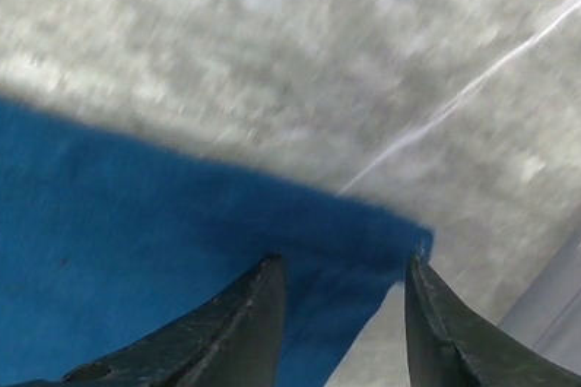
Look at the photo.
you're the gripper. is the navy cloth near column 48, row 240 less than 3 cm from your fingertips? nope
